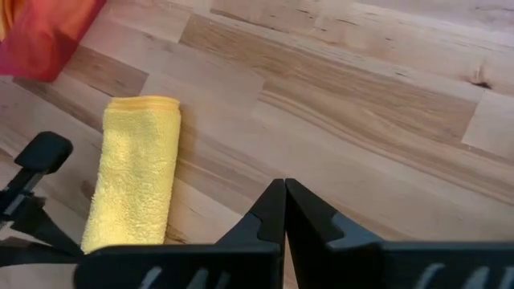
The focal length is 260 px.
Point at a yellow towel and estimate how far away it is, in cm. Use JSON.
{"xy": [127, 221], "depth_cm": 24.4}
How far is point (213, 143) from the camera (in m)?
0.260
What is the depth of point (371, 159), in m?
0.215
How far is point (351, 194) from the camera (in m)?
0.215
